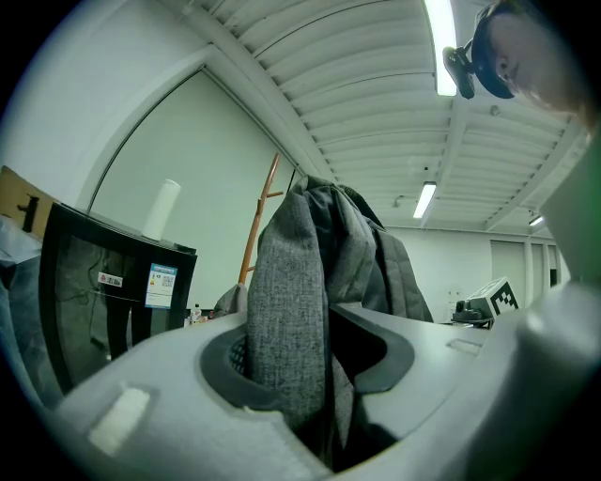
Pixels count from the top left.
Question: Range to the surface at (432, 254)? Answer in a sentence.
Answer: From where the picture was taken, the surface at (432, 254) is about 8.9 ft away.

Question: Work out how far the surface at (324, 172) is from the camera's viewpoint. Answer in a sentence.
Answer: The distance between the lens and the surface at (324, 172) is 7.6 ft.

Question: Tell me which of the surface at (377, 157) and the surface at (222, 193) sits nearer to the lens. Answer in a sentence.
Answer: Looking at the surface at (377, 157) and the surface at (222, 193), what sits nearer the lens is the surface at (222, 193).

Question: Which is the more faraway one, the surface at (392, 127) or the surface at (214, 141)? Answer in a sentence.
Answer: Comparing the surface at (392, 127) with the surface at (214, 141), the object at greater depth is the surface at (392, 127).

